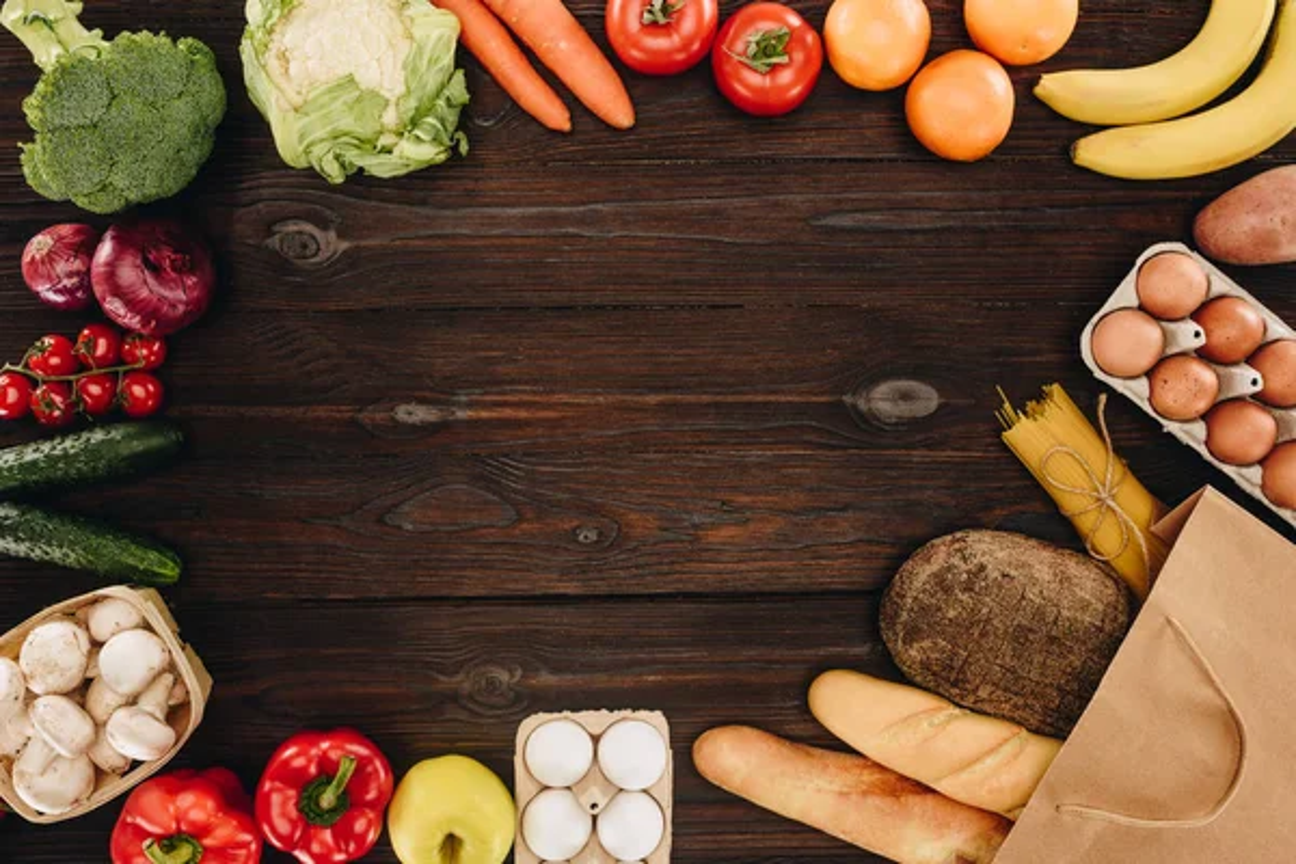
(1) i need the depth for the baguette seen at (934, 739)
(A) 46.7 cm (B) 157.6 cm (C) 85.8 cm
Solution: (C) 85.8 cm
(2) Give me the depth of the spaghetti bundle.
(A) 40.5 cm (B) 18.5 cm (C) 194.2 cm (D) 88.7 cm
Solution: (D) 88.7 cm
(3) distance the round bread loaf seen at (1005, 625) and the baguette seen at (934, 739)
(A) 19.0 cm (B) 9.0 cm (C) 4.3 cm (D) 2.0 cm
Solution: (B) 9.0 cm
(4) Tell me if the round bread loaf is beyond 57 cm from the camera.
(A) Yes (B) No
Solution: (A) Yes
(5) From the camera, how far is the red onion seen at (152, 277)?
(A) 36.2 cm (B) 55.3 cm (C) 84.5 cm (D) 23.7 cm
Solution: (C) 84.5 cm
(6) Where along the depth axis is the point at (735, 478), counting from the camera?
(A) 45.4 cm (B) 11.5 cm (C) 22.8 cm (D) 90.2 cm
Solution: (D) 90.2 cm
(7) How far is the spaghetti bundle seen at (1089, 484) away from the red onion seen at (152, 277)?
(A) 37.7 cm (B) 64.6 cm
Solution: (B) 64.6 cm
